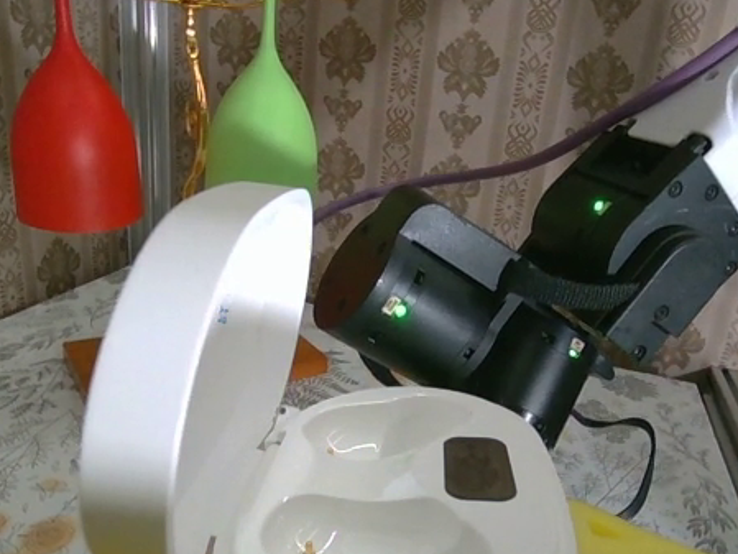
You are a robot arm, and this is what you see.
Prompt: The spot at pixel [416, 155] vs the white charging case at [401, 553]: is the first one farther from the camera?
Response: yes

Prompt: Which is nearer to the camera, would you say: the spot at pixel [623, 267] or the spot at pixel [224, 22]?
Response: the spot at pixel [623, 267]

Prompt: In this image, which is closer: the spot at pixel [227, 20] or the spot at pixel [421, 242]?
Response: the spot at pixel [421, 242]

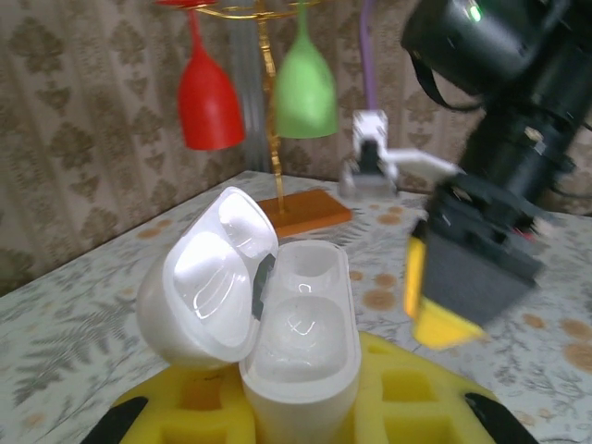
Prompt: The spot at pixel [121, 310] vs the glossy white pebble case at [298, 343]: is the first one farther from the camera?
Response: yes

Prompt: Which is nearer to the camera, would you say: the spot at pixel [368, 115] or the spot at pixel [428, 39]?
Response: the spot at pixel [428, 39]

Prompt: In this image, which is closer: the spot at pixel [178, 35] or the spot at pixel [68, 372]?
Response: the spot at pixel [68, 372]

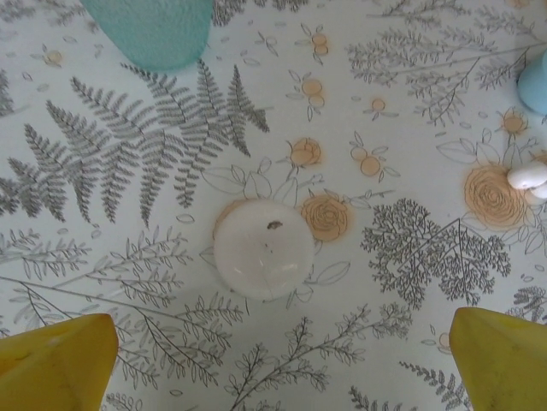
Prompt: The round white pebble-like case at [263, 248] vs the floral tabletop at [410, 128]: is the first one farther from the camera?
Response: no

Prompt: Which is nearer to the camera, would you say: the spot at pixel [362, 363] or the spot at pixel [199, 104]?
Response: the spot at pixel [362, 363]

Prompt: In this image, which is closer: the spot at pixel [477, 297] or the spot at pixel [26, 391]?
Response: the spot at pixel [26, 391]

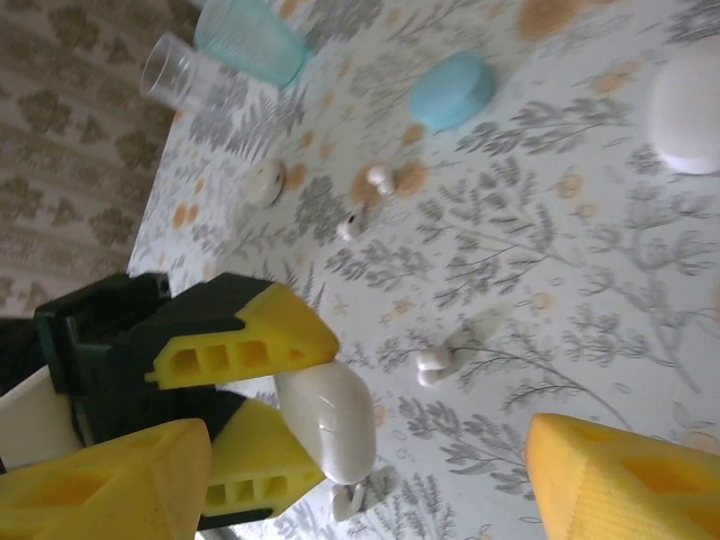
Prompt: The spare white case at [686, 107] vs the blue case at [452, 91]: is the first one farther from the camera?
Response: no

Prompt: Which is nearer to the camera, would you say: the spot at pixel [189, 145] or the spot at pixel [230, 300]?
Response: the spot at pixel [230, 300]

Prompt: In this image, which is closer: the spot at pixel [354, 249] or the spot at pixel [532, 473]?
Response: the spot at pixel [532, 473]

